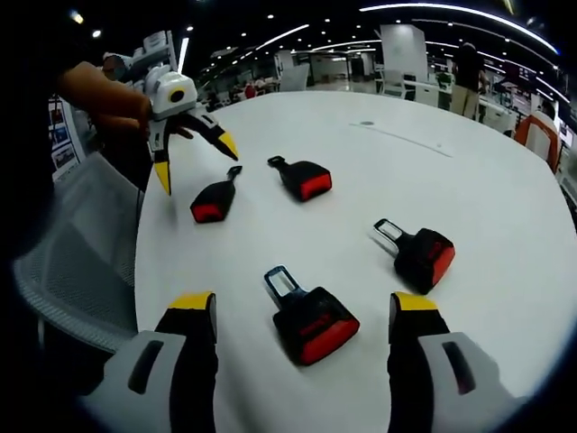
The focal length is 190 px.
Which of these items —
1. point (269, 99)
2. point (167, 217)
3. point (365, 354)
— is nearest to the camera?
point (365, 354)

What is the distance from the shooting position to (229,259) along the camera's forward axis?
198 millimetres

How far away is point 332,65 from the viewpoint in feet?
16.37

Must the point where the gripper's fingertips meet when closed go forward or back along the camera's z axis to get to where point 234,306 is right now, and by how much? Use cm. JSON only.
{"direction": "forward", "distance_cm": 2.8}

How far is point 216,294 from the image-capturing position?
16.5cm

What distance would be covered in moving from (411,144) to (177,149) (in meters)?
0.84

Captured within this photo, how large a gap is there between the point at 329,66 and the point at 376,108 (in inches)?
251.19

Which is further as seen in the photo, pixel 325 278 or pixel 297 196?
pixel 297 196

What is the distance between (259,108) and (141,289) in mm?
1052

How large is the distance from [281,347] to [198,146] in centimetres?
67.8

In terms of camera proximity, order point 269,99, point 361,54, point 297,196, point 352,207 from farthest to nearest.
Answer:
point 361,54
point 269,99
point 297,196
point 352,207

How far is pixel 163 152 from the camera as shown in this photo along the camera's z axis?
0.734 feet

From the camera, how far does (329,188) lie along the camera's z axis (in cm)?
25.4

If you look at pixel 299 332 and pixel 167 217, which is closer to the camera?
pixel 299 332

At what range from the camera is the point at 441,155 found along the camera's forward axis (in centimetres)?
30.0

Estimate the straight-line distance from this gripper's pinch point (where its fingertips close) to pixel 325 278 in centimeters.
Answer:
4.5

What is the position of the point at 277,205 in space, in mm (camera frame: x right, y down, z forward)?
(-24, -8, 258)

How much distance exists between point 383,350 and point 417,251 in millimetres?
86

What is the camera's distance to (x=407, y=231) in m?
0.18

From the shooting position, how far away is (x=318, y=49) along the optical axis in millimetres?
4690

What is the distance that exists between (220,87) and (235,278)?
7.05 metres

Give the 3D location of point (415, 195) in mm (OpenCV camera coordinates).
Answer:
(167, -22, 226)

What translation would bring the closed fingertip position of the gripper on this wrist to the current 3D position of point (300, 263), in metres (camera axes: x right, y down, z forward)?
(0.002, -0.011, 0.055)

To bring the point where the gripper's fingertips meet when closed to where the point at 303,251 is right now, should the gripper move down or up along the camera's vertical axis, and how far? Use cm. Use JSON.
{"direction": "up", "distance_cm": 2.1}

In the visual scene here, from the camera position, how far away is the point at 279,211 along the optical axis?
0.25 m

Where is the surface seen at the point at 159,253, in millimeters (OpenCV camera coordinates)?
(-198, 61, 221)

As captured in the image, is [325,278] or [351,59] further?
[351,59]
